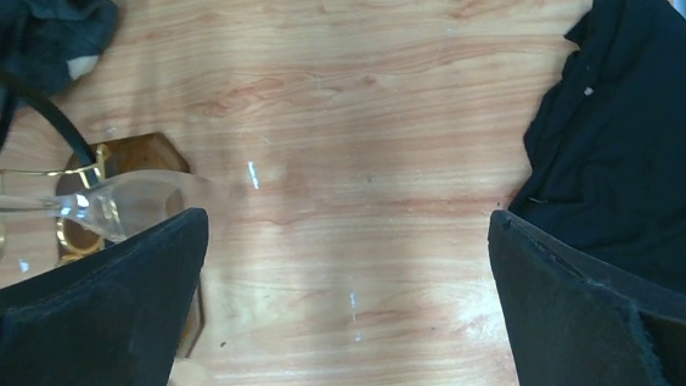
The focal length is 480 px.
Is the black cloth @ 641,141 leftward or rightward of the gripper?
Right.

How much does the wrist need to advance for the fingertips to be even with the black cloth @ 641,141?
15.2 cm.

